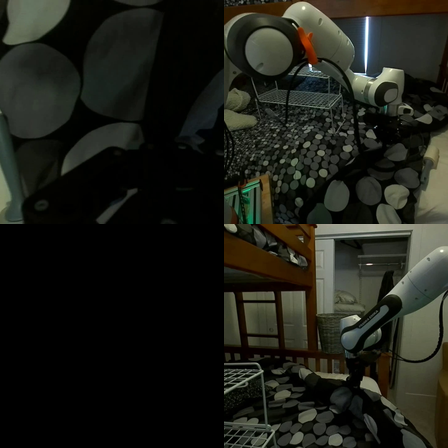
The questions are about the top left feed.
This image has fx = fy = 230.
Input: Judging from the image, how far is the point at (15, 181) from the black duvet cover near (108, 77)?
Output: 0.193 m.
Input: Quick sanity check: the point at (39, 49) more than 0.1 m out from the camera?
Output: Yes.
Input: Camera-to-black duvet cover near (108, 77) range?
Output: 0.178 m.
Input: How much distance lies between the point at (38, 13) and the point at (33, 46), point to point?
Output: 0.024 m.
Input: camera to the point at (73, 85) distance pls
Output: 0.179 m.
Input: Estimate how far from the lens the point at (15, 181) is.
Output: 0.282 m.
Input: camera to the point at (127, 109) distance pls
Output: 0.182 m.
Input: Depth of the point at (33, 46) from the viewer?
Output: 0.171 m.
